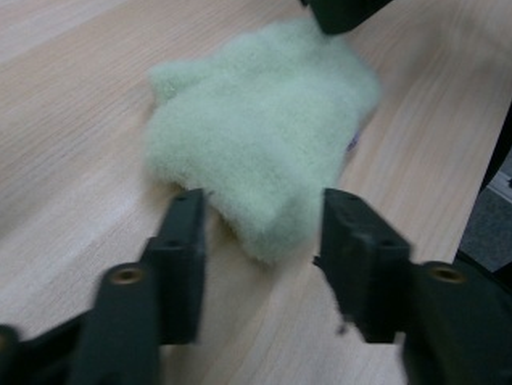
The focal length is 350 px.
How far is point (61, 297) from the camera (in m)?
0.104
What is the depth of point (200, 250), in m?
0.085
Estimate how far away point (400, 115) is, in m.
0.178
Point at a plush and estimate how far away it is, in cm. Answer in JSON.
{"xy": [263, 107], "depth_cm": 12.8}
